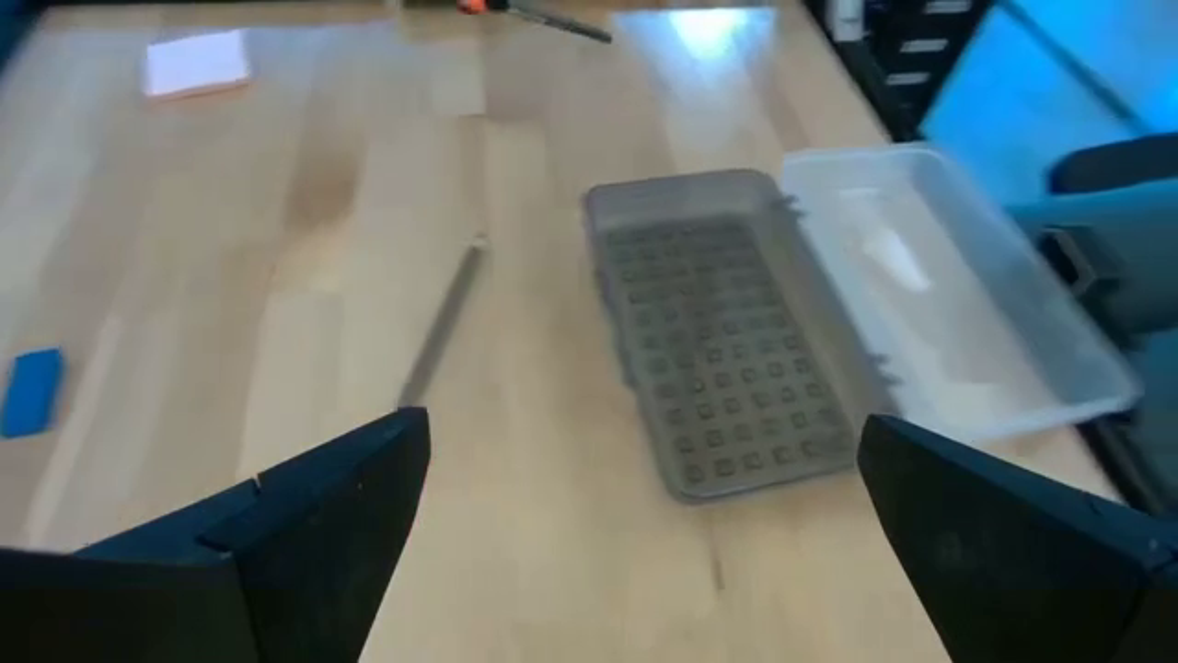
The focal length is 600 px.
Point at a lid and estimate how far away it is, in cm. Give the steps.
Location: (1004, 365)
Opposite edges: (828, 152), (1045, 428)
Size in pixels = sqrt((1045 - 828)^2 + (428 - 152)^2) = 351 px
True size ≈ 22.7 cm
Distance from the camera = focal length * true size / size in pixels = 600 * 22.7 / 351 = 38.8 cm
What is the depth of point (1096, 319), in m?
0.352
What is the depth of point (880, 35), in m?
0.683
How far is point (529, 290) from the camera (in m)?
0.385
